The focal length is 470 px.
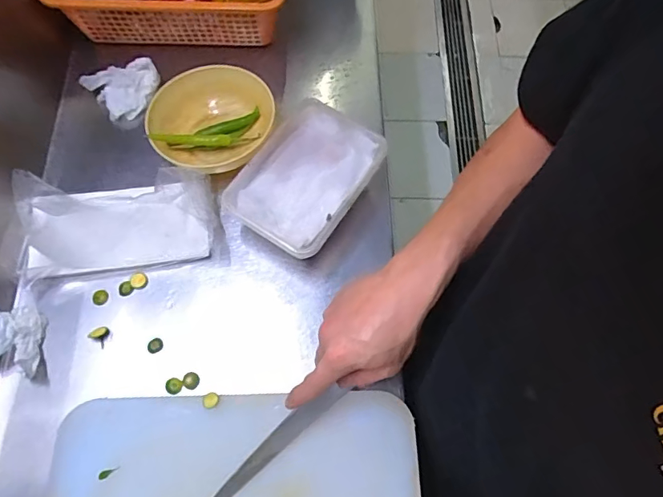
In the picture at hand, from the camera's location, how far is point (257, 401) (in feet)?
1.554

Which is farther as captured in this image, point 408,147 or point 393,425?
point 408,147

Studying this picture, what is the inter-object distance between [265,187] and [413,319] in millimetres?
239

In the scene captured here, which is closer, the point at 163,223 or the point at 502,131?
the point at 502,131

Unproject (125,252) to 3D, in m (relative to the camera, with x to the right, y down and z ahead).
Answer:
(-0.224, 0.005, 0.520)

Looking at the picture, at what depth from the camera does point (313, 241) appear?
0.504m

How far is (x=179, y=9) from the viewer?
0.570 m

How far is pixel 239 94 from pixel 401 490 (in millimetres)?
497

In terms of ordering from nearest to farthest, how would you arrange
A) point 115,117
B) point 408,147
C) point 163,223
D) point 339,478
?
point 339,478
point 163,223
point 115,117
point 408,147

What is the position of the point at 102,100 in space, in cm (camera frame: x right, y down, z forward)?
(-29.5, -19.0, 61.6)

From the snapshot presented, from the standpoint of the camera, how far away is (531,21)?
177.2cm

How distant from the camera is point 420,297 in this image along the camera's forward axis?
38.8cm

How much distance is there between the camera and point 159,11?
1.894 ft

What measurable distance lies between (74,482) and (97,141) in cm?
40.3

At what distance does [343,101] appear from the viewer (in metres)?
0.652

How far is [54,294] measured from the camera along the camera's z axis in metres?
0.535

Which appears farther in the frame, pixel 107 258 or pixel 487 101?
pixel 487 101

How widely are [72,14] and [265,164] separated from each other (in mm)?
304

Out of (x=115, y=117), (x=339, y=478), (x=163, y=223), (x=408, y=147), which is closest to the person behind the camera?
(x=339, y=478)

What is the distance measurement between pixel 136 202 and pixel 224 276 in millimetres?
129

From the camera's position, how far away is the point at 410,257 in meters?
0.400

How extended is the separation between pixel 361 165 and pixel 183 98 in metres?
0.248

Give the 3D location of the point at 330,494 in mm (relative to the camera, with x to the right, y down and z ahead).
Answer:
(0, 232, 446)
